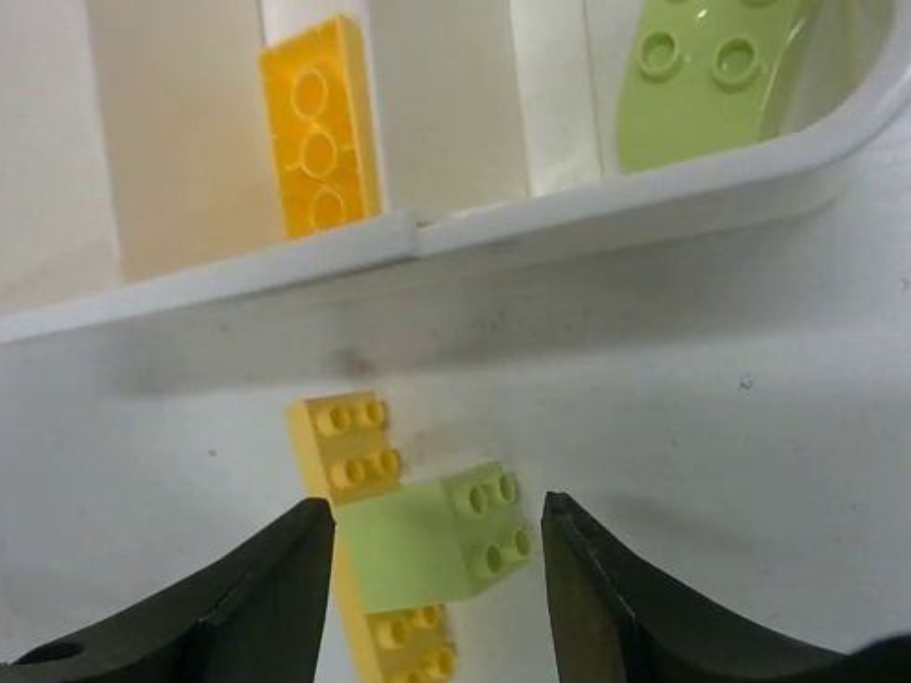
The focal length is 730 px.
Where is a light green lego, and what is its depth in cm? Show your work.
Pixel: (722, 35)
Endpoints: (626, 71), (797, 71)
Size in the image = 797 − 626 = 171 px
True size ≈ 3.4 cm
Distance = focal length × true size ÷ size in the image = 730 × 3.4 ÷ 171 = 14.5 cm
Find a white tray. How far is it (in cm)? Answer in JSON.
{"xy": [72, 172], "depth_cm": 25.6}
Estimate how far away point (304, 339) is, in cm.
24.6
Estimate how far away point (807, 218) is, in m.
0.16
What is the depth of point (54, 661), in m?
0.07
